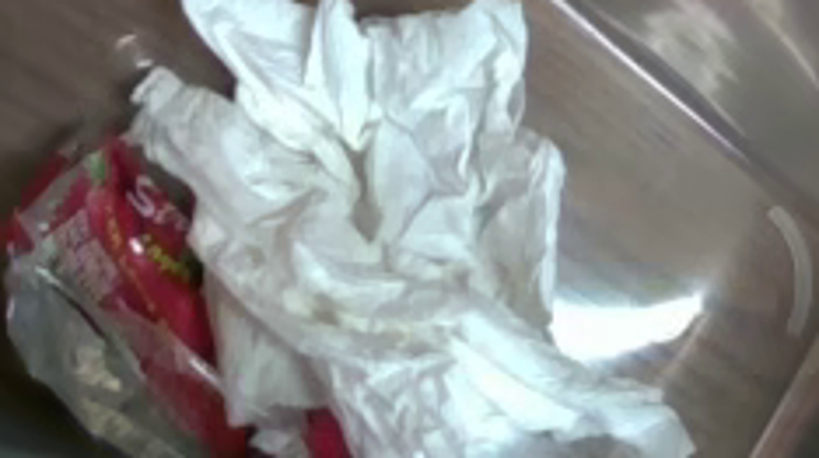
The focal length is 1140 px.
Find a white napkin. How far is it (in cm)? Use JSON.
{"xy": [372, 180], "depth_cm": 26.6}
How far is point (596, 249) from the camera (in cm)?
32.7
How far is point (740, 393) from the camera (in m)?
0.35
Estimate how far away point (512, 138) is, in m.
0.28
